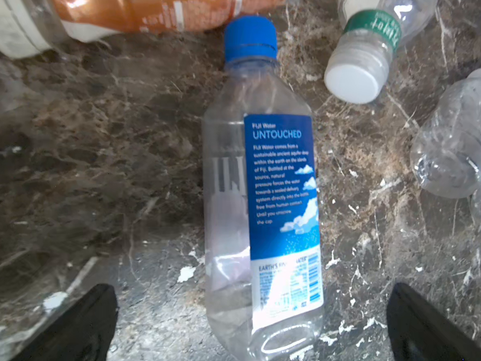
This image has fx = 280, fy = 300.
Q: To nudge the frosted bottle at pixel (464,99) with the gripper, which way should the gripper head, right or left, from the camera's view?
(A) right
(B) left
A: A
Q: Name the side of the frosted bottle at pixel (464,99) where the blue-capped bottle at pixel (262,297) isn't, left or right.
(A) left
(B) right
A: B
